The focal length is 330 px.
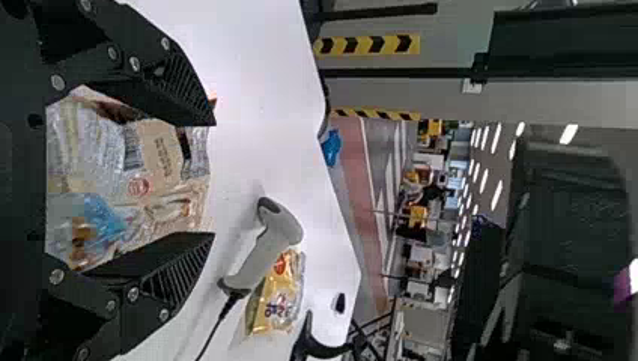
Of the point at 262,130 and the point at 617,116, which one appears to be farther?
the point at 617,116

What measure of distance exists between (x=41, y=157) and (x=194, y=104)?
0.364ft

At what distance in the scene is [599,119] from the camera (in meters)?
2.10

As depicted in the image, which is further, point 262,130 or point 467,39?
point 467,39

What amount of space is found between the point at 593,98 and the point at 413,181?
5.53 metres

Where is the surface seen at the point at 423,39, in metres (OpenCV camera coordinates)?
(0.716, -0.957, 2.230)

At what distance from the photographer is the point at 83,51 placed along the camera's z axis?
13.0 centimetres

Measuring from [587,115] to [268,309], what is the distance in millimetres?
2455

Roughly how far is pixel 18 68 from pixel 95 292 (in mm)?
88

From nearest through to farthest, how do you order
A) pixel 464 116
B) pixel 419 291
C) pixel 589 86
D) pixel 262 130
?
pixel 262 130
pixel 589 86
pixel 464 116
pixel 419 291

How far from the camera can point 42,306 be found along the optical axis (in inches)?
4.71

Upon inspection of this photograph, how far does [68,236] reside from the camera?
0.25 meters

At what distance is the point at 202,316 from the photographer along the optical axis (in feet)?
1.60

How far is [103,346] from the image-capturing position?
0.14 m

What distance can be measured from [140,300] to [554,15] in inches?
69.03

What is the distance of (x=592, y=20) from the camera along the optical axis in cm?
130.0

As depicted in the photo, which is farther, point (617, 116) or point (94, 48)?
point (617, 116)

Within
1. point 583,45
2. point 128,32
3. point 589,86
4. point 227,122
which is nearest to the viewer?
point 128,32

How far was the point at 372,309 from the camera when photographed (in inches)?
263.98

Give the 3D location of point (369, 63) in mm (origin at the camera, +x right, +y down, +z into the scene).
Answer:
(374, -859, 2428)

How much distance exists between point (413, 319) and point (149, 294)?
29.605 ft

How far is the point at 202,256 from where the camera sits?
0.727 feet

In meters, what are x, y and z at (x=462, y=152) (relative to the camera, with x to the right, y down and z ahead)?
(4.202, -0.772, 9.532)
